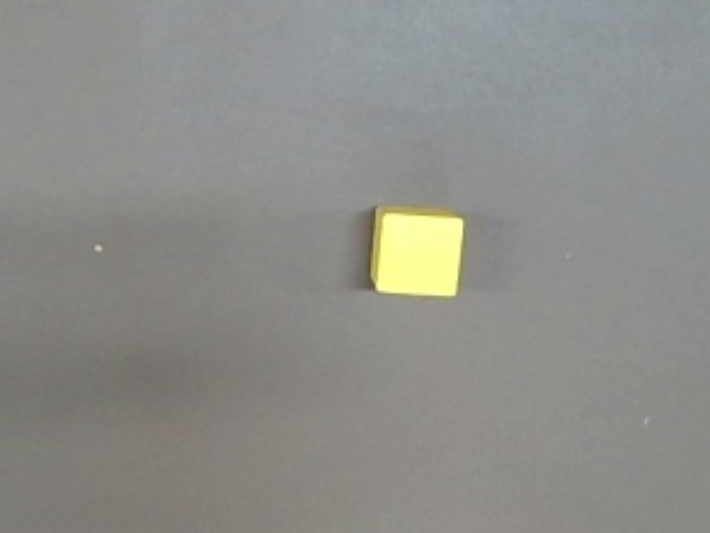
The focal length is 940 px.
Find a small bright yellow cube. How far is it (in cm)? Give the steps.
Location: (418, 245)
Opposite edges: (413, 295), (421, 208)
Size in the image = √((421 - 413)² + (295 - 208)²) = 87 px
Actual size ≈ 5.4 cm
Distance from the camera = focal length × actual size / size in the image = 940 × 5.4 / 87 = 58.3 cm
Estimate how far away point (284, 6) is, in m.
0.59
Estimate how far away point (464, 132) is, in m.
0.60
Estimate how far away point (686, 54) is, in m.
0.59
